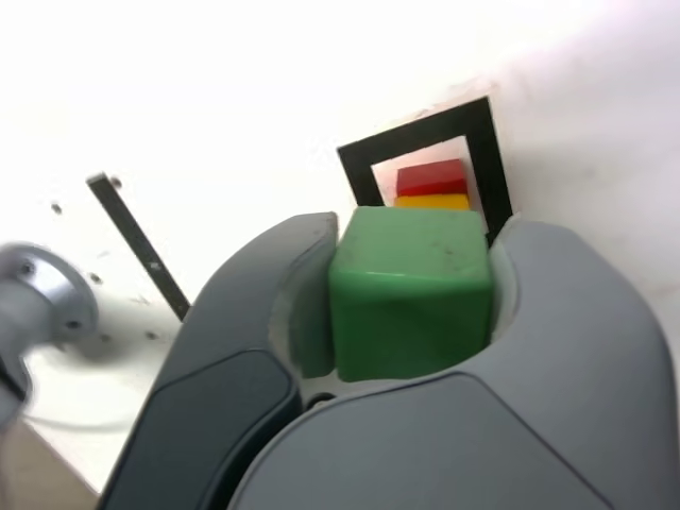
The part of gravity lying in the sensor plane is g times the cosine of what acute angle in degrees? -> 60
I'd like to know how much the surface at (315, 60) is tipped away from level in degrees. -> 0
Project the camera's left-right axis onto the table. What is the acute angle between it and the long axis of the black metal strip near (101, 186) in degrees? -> 68
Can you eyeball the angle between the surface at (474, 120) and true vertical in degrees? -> 89
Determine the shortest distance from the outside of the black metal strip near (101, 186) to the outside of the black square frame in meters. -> 0.17
